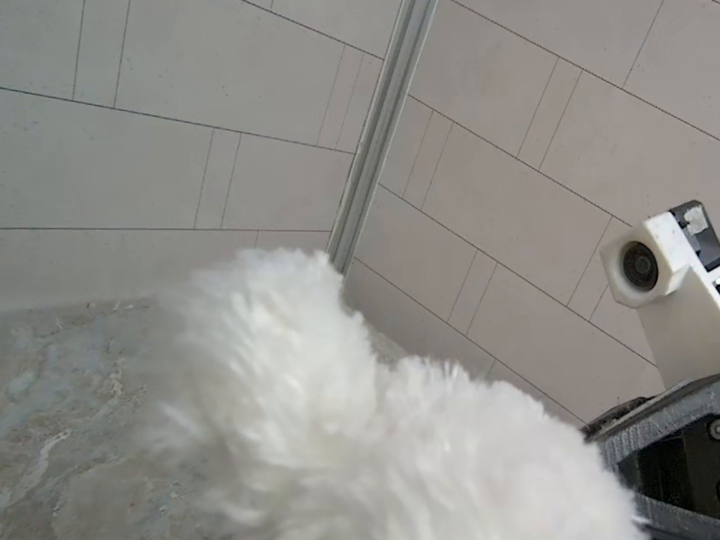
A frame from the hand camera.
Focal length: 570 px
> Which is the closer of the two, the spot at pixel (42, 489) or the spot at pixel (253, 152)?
The spot at pixel (42, 489).
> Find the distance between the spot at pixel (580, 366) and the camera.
About 75.5 cm.
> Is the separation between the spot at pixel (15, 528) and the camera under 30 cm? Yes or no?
No.
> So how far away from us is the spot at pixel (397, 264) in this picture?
About 94.7 cm.
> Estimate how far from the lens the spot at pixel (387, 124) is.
About 92.2 cm.
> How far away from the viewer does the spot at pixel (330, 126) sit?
About 88.4 cm.
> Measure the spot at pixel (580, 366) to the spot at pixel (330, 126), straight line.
About 47.6 cm.
